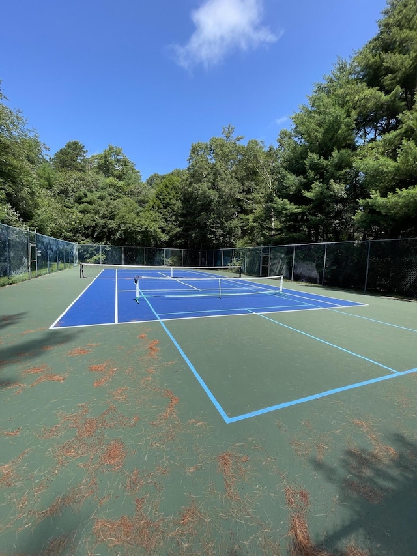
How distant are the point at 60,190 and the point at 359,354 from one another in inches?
1601

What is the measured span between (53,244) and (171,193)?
20146mm

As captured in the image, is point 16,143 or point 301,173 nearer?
point 16,143

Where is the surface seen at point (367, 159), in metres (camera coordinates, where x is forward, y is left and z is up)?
(13.63, -8.72, 6.49)

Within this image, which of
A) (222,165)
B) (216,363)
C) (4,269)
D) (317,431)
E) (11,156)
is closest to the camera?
(317,431)

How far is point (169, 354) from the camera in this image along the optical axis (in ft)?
14.2

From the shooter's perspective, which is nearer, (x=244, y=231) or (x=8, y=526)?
(x=8, y=526)

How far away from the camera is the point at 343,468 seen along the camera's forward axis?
6.81ft

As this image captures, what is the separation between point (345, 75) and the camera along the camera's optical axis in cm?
1925

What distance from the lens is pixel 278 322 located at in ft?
21.9

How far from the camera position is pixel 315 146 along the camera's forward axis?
786 inches

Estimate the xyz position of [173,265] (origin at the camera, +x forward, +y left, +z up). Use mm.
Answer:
(34750, 4864, 1727)

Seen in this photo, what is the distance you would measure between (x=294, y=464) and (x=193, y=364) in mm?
2112

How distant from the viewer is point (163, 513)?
1644 mm

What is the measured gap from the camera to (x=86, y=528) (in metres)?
1.54

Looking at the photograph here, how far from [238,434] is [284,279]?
19169 mm

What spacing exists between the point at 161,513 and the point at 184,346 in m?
3.09

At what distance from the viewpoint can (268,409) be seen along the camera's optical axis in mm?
2850

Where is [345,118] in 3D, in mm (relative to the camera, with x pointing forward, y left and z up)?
(17922, -9871, 11488)

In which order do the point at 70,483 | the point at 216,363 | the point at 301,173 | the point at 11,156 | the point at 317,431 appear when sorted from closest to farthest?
the point at 70,483
the point at 317,431
the point at 216,363
the point at 11,156
the point at 301,173

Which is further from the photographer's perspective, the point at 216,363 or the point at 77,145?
the point at 77,145

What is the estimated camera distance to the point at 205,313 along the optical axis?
7.49m

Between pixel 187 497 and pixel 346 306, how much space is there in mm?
9279
